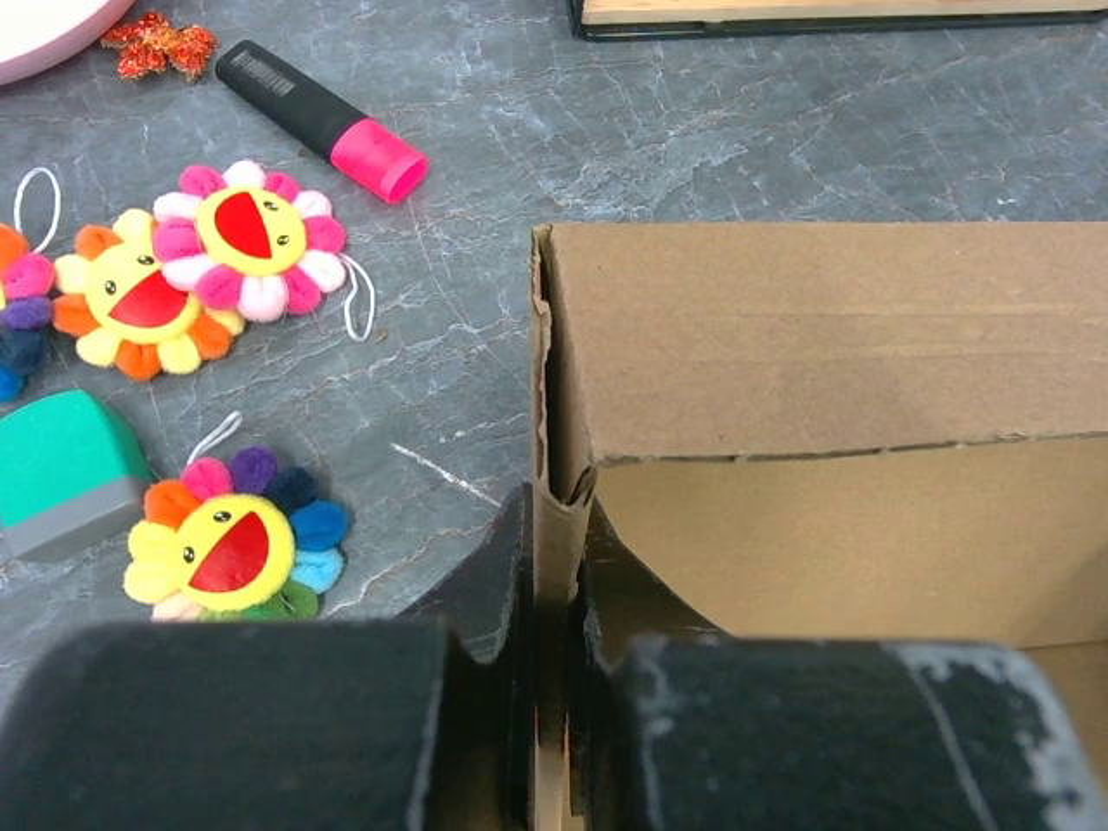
(1) Set the gripper width for the pink marker at [333, 128]: how wide is it?
Solution: Roughly 2.5 centimeters
(2) depth check: the box at [837, 428] vs the pink marker at [333, 128], which is farther
Solution: The pink marker
(3) Now find how far the pink marker at [333, 128] is from the box at [837, 428].
Solution: Roughly 26.5 centimeters
